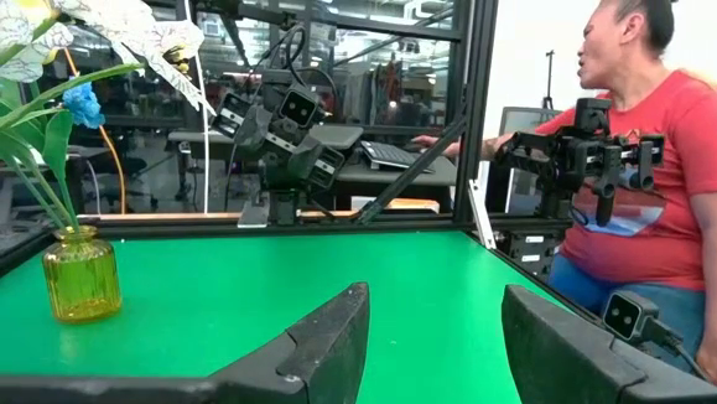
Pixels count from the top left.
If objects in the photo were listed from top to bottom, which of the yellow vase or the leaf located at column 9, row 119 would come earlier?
the leaf

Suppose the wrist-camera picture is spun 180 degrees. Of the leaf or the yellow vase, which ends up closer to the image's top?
the yellow vase

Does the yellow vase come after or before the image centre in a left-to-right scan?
before

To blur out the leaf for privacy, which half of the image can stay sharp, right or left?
right

